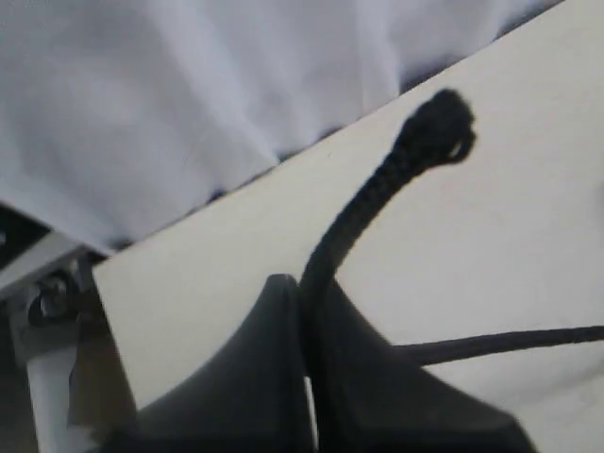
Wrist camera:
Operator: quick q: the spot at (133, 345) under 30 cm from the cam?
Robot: no
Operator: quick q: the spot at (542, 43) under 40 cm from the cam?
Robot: no
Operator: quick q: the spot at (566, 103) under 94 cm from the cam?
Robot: yes
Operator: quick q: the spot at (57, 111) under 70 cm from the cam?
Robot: yes
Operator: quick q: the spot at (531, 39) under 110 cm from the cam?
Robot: yes
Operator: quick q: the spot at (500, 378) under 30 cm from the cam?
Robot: no
